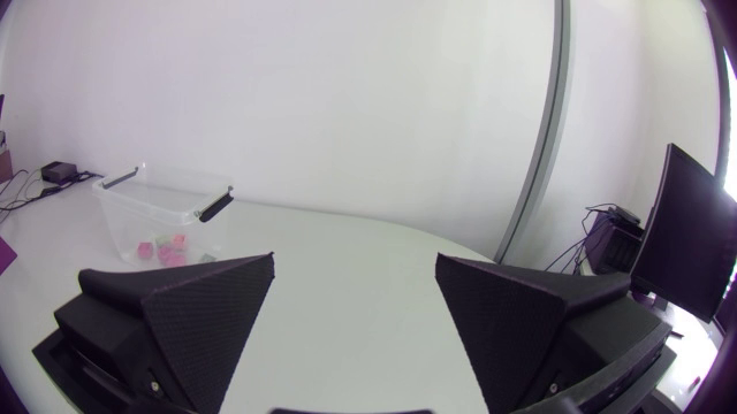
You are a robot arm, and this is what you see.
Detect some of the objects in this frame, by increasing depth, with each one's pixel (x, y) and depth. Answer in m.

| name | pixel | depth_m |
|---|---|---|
| clear plastic storage box | [157, 217] | 0.303 |
| pink object | [175, 259] | 0.363 |
| pink object | [144, 250] | 0.369 |

